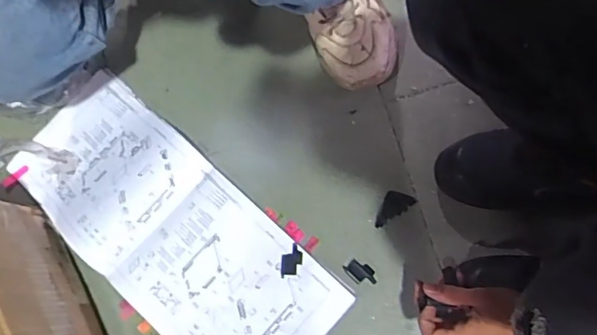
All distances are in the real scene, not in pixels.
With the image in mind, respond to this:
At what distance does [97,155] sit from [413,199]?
1.516 ft

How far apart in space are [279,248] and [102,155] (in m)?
0.301

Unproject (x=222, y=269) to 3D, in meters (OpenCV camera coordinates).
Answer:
(-0.101, 0.137, 0.687)

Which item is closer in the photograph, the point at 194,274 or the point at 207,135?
the point at 194,274

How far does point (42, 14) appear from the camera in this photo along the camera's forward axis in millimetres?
553

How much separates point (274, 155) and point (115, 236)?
0.800 feet

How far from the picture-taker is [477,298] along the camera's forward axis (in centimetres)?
54.8

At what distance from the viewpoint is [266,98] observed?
0.760 metres

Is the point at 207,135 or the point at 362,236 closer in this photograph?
the point at 362,236

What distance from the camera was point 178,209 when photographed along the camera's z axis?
0.708 m

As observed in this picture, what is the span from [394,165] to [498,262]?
0.605 ft

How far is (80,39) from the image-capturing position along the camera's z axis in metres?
0.590

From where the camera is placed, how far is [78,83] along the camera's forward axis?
31.31 inches

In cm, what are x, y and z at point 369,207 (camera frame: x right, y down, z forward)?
(9.6, 5.4, 69.7)

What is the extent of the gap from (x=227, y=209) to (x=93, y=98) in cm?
29.1

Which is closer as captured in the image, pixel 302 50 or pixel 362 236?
pixel 362 236

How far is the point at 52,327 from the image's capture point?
0.594 metres

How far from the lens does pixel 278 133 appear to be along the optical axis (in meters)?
0.746

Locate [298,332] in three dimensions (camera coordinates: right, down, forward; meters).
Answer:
(-0.001, 0.208, 0.645)

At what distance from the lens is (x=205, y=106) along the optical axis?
2.552ft

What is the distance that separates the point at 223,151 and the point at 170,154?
0.254 ft
